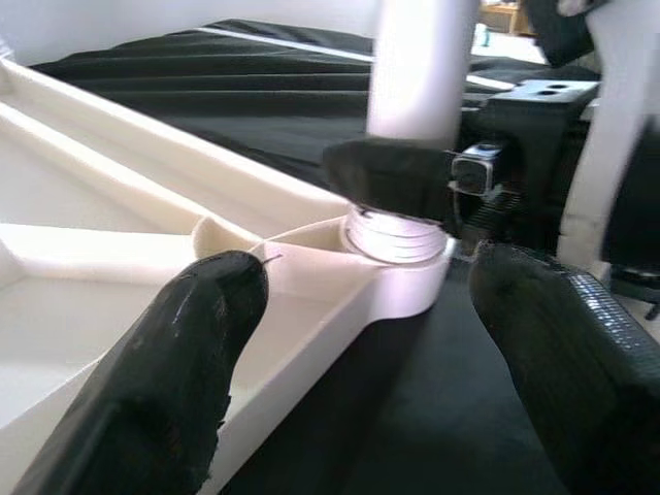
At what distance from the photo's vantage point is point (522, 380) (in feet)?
0.248

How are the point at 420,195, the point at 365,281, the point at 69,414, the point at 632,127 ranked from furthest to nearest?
the point at 365,281 > the point at 420,195 > the point at 632,127 > the point at 69,414

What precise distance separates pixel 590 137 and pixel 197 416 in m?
0.108

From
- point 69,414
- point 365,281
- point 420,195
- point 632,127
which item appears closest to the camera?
point 69,414

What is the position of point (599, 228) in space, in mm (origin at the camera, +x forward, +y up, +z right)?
(107, 5, 67)

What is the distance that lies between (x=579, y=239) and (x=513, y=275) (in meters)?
0.045

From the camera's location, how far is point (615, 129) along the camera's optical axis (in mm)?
99

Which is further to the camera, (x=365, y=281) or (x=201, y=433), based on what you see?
(x=365, y=281)

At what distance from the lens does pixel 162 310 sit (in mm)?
68

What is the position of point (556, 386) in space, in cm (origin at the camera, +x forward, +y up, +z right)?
(6.7, -2.2, 3.5)

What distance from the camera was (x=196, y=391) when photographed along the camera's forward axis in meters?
0.063

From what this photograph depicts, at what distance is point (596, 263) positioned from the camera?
11.1 centimetres

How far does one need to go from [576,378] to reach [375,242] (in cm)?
12.8

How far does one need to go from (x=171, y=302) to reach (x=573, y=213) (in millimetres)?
100

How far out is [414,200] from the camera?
0.468ft

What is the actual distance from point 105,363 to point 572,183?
11.4 centimetres

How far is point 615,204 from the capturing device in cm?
10.2

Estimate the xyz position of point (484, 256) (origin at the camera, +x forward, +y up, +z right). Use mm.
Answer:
(91, -2, 32)

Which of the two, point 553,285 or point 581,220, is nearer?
point 553,285

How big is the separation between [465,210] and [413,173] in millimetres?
21

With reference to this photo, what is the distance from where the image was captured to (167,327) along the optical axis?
6.5 centimetres

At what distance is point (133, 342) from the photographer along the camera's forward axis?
0.063 m

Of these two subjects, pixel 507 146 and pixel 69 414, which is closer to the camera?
pixel 69 414
